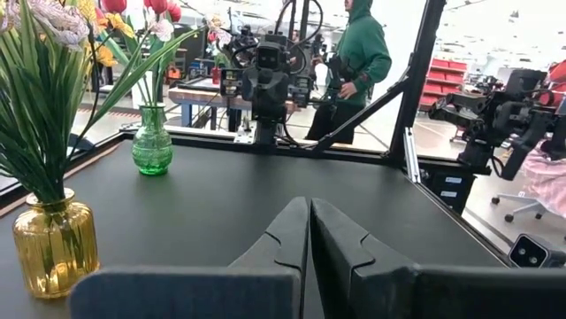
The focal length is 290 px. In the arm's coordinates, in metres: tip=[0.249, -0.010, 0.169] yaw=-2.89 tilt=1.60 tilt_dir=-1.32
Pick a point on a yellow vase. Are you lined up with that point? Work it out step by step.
Yellow vase: pixel (54, 227)
Where the gripper would land if lowered vertically: below the image
Offset right in the image ≈ -0.214 m
Offset up in the image ≈ 0.131 m
Image right, in the arm's axes = (cos(yaw), sin(yaw)) = (cos(-2.89), sin(-2.89)) = (-0.969, -0.249)
Image up, in the arm's axes = (-sin(yaw), cos(yaw)) = (0.249, -0.969)
Move = offset right × image right + offset up × image up = -0.214 × (-0.969, -0.249) + 0.131 × (0.249, -0.969) = (0.240, -0.074) m
New position = tip + move = (0.249, -0.010) + (0.240, -0.074) = (0.489, -0.084) m
Distance to move = √(0.240² + (-0.074)²) = 0.251 m
Lined up (within 0.02 m)? 0.251 ≥ 0.02, so no
